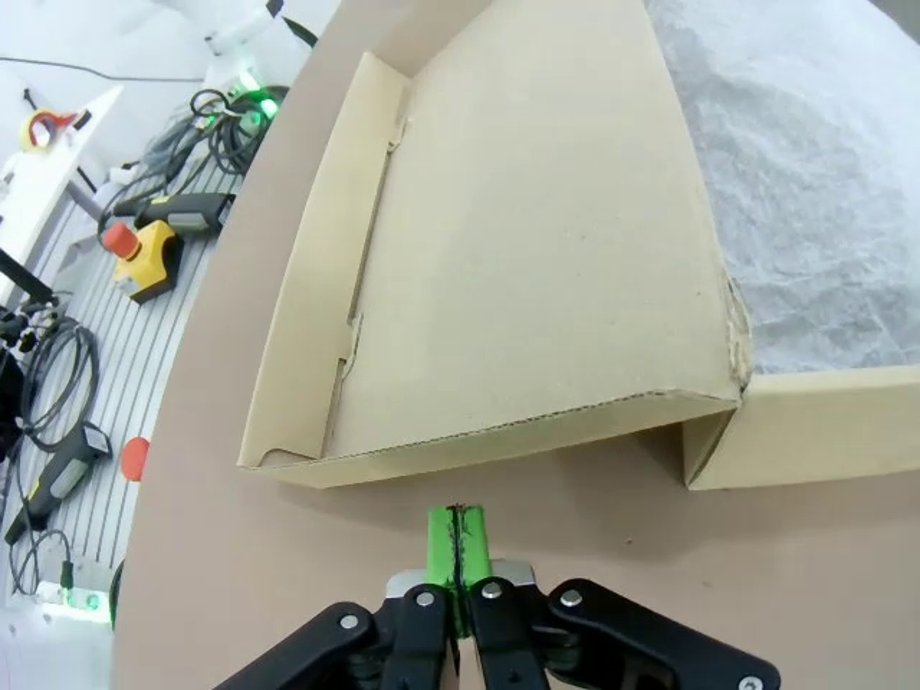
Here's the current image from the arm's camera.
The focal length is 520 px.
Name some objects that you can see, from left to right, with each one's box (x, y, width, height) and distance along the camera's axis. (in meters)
- yellow tape roll: [20, 109, 58, 43]; 0.795 m
- coiled black cable: [22, 316, 77, 137]; 0.653 m
- red round button: [102, 221, 37, 38]; 0.532 m
- open cardboard box: [240, 0, 680, 489]; 0.195 m
- white plastic sheet: [648, 0, 272, 372]; 0.174 m

